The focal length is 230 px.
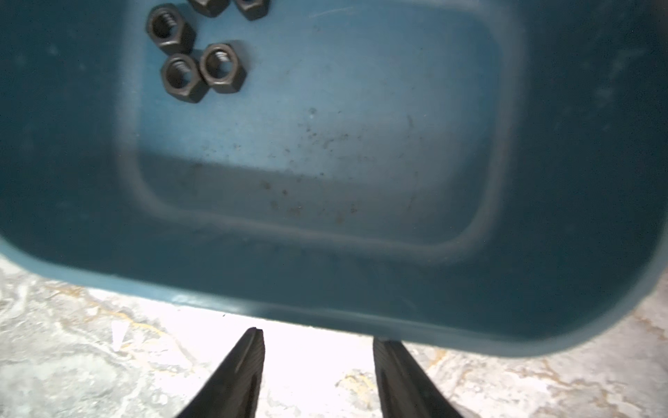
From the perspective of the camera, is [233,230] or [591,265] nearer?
[591,265]

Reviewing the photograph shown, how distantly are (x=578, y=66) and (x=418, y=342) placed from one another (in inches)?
5.27

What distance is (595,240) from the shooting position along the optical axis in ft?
0.286

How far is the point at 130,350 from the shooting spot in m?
0.152

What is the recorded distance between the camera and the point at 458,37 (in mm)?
134

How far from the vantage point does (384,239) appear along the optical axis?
139 mm

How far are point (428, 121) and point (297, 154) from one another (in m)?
0.079

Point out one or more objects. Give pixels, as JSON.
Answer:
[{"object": "storage box", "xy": [325, 282]}]

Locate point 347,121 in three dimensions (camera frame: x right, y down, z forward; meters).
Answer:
(0.015, -0.046, 0.138)

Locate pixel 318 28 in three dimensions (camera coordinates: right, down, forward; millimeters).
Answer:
(-2, -97, 136)

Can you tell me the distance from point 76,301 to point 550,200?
276mm

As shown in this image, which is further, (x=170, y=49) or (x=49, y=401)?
(x=49, y=401)

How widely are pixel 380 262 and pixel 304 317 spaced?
0.068 metres

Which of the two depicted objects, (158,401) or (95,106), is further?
(158,401)

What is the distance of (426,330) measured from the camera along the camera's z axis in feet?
0.249

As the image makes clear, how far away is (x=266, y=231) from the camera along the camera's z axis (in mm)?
141

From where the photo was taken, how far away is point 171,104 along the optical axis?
0.139 m

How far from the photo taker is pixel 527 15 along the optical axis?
120mm
